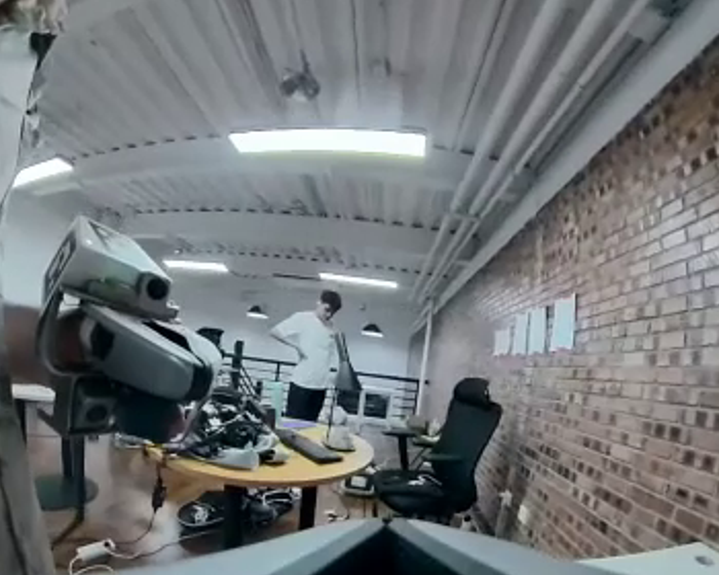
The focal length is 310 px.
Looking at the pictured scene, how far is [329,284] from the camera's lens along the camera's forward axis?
504.2cm

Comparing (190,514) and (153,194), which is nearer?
(190,514)

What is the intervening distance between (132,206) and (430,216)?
164.85 inches

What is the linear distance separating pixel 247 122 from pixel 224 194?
1.493 meters

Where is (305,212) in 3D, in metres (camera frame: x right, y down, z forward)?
(-0.700, -0.978, 4.117)

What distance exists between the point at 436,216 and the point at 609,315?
2746 millimetres

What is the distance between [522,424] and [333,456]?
4.177 feet

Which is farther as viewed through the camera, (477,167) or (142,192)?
(142,192)

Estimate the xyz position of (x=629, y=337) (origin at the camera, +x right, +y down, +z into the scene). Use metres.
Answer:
(1.021, 0.133, 0.933)

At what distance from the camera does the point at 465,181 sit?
88.08 inches

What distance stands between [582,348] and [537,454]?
649 mm

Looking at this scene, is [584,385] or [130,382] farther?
[584,385]

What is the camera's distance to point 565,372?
1308mm

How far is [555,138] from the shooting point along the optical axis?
1853 mm

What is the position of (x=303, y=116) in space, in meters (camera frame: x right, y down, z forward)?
(-0.442, -1.351, 2.410)

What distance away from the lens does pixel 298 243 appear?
4.181 m

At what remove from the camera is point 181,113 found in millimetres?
2432

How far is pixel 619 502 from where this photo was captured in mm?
703

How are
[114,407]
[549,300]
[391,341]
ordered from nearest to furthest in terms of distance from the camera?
[114,407]
[549,300]
[391,341]

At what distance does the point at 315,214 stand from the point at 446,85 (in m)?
2.537

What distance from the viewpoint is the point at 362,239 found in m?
4.090

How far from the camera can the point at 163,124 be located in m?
2.543

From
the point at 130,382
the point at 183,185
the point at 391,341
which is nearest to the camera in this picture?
the point at 130,382
